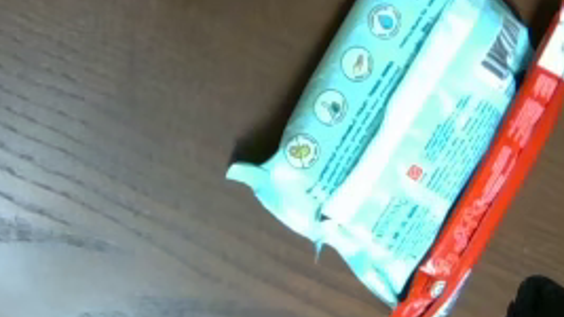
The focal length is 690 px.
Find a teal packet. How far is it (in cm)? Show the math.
Pixel: (391, 129)
Edges: (324, 56), (480, 159)
Span in the image = sqrt((480 - 324)^2 + (159 - 56)^2) = 187 px
Actual span ≈ 7.3 cm
Distance = focal length * actual span / span in the image = 690 * 7.3 / 187 = 26.9 cm
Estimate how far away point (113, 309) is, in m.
0.273
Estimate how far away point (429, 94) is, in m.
0.254
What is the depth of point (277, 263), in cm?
28.0
